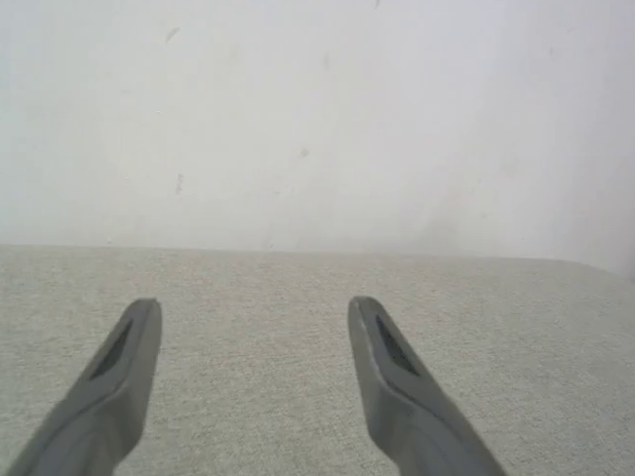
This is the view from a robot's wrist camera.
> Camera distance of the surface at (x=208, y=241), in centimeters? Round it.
48 cm
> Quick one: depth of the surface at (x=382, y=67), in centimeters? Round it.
49 cm
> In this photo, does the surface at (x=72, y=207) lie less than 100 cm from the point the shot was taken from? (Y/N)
Y
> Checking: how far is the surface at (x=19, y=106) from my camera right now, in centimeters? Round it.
35 cm
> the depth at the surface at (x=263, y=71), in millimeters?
428 mm
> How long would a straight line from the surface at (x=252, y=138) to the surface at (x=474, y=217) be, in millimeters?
353 mm
